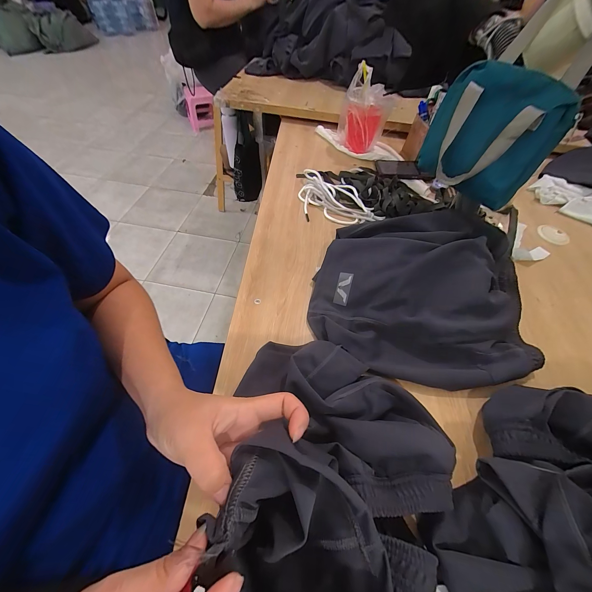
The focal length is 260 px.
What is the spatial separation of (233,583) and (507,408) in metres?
0.369

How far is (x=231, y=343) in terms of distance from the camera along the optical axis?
0.426 metres

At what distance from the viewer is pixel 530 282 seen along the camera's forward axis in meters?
0.534

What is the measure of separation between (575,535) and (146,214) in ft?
7.236

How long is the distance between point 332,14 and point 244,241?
1063 millimetres

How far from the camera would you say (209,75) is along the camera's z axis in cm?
105.9

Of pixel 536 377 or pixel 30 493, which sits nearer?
pixel 30 493

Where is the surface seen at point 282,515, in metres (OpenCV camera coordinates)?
(-0.011, 0.168, 0.199)

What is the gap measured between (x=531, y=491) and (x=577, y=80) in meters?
0.556

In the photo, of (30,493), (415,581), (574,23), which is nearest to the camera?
(30,493)

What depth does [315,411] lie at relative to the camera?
12.56 inches

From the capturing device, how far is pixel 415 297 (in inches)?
16.48

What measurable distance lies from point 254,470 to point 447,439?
258 millimetres

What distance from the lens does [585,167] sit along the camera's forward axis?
2.416 feet

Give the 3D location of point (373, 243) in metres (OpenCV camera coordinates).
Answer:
(0.139, -0.094, 0.466)

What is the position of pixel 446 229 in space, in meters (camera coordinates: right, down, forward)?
(0.263, -0.116, 0.453)

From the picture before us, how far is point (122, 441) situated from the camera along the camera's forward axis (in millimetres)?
269

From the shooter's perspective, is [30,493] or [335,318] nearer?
[30,493]

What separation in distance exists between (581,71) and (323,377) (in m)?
0.565

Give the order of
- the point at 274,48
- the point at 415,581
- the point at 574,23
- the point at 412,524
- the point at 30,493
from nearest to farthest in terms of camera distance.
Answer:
the point at 30,493 → the point at 415,581 → the point at 412,524 → the point at 574,23 → the point at 274,48

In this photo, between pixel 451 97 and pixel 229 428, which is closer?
pixel 229 428

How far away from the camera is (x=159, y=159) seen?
214.3 centimetres

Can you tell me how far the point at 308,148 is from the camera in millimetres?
835
